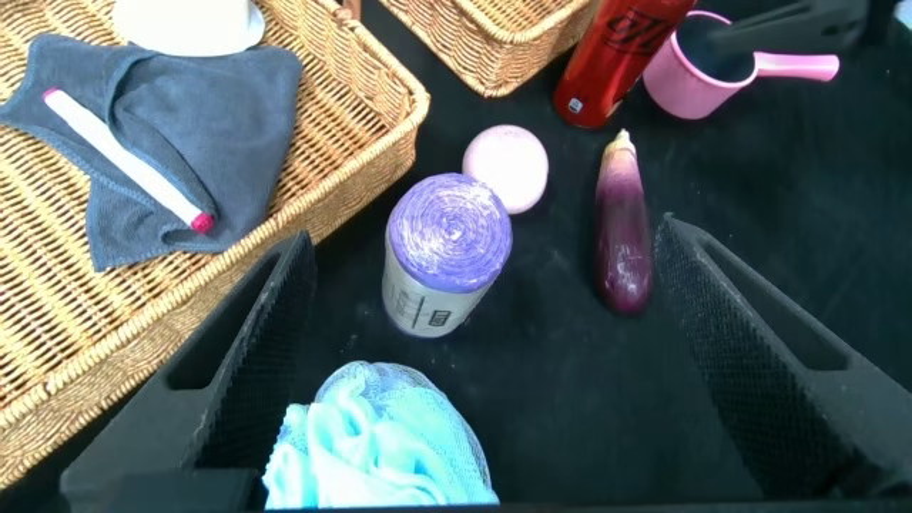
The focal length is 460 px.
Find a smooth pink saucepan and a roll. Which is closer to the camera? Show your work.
Smooth pink saucepan: pixel (688, 93), depth ≈ 41.3 cm
Roll: pixel (448, 227), depth ≈ 22.9 cm
Depths: 22.9 < 41.3
Answer: roll
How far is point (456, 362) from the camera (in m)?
0.315
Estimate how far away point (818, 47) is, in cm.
27.0
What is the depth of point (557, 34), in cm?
39.2
